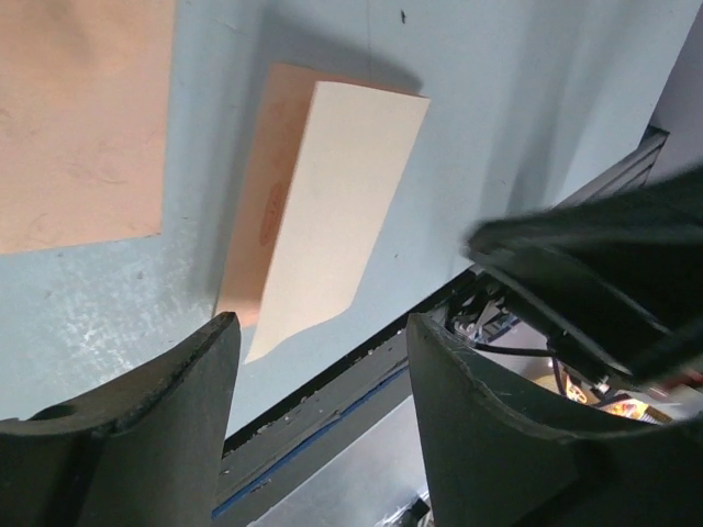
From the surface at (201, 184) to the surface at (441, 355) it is 13.3 centimeters.
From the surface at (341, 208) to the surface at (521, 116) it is 17.7 centimeters.
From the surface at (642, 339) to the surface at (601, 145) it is 36.7 centimeters.
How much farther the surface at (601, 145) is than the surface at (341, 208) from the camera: 23.4 centimeters.
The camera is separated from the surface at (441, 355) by 10.8 centimeters.
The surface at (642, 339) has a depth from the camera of 18.5 centimeters.
